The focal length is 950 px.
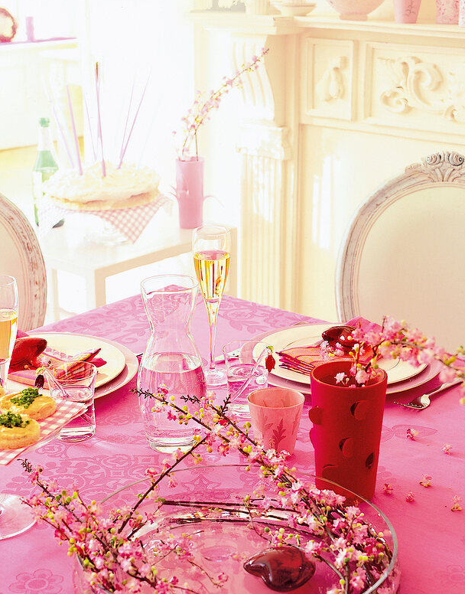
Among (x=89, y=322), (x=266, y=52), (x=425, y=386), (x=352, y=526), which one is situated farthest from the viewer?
(x=266, y=52)

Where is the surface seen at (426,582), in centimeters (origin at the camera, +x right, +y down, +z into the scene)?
(19, 28, 94)

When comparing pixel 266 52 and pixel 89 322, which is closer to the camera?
pixel 89 322

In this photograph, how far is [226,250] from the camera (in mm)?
1454

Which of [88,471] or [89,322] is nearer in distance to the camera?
[88,471]

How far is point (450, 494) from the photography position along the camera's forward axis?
43.8 inches

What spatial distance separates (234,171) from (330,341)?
2.02 m

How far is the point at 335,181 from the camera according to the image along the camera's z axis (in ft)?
9.70

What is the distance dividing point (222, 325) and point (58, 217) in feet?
3.20

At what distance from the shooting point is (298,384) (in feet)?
4.54

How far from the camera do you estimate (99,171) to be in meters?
2.53

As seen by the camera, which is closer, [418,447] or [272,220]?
[418,447]

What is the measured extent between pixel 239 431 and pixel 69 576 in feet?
0.74

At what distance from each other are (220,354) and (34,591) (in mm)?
652

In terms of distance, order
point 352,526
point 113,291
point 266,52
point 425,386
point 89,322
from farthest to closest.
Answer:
point 113,291 → point 266,52 → point 89,322 → point 425,386 → point 352,526

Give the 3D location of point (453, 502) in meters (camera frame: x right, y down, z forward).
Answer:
(0.25, 0.23, 1.09)

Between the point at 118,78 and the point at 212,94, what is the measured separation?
919 mm

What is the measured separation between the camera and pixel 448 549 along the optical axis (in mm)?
999

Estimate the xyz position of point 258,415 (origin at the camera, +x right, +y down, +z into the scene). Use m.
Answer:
(0.03, 0.15, 1.18)

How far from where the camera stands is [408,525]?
105 centimetres

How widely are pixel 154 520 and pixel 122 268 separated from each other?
150cm

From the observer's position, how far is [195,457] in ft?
3.38

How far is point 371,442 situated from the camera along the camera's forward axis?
1.07m
